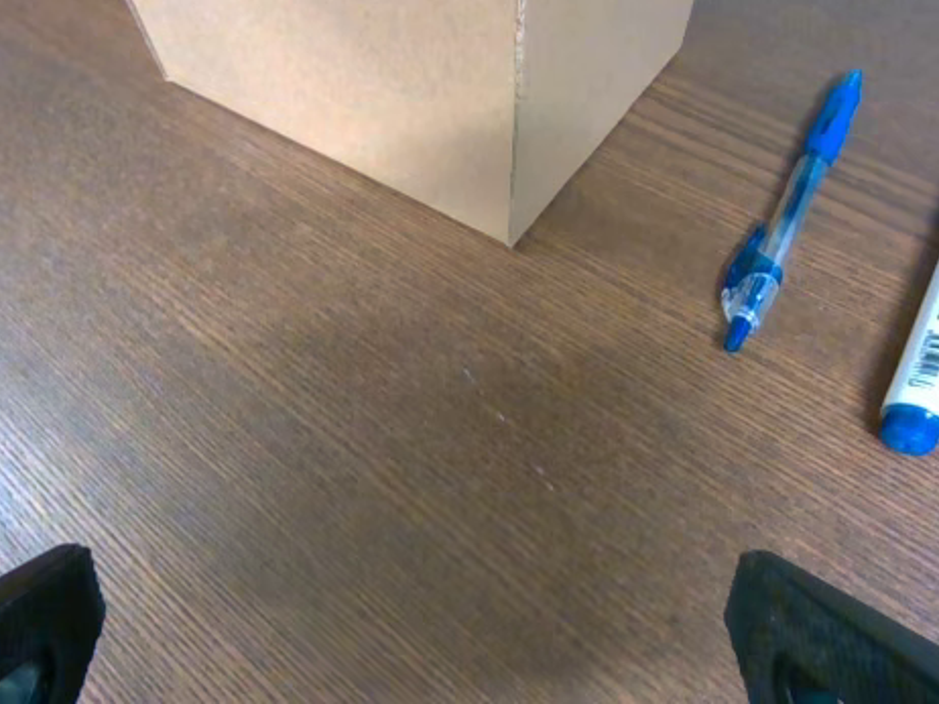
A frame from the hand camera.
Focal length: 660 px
I need to line up with the blue marker near (921, 399). How far sideways?
A. 0.137 metres right
B. 0.137 metres left
=> A
I need to line up with the pen near (755, 275). How far sideways?
A. 0.109 metres left
B. 0.109 metres right
=> B
Question for the scene: gripper goes 0.063 metres ahead in its facing direction — is the pen near (755, 275) still beyond it?
A. No
B. Yes
=> B
Project the fingertip-to-blue marker near (921, 399) vector onto the approach axis: how long is it?
A. 0.219 metres
B. 0.052 metres
C. 0.136 metres
D. 0.084 metres
=> D
